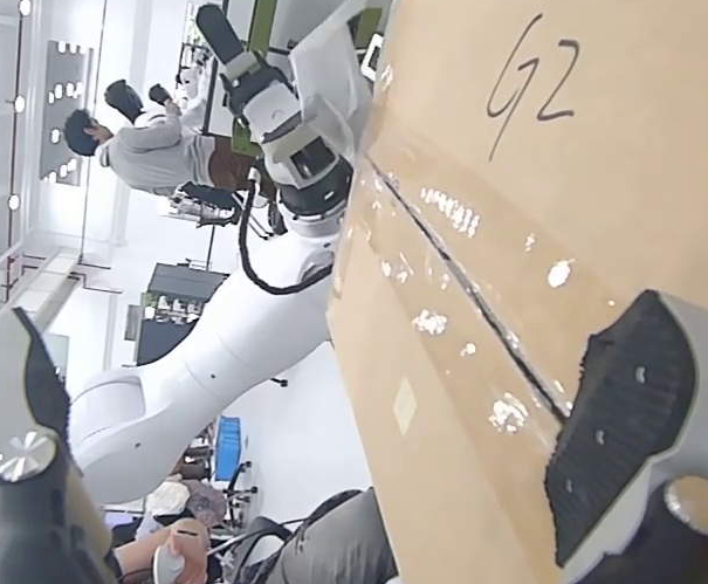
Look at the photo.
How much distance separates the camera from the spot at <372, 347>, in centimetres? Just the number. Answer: 28
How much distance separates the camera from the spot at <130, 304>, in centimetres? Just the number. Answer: 605
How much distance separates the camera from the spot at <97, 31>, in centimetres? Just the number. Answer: 628
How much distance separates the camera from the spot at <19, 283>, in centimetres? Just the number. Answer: 630
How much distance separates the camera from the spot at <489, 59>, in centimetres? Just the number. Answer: 19
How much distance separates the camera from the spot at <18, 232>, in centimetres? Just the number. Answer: 638
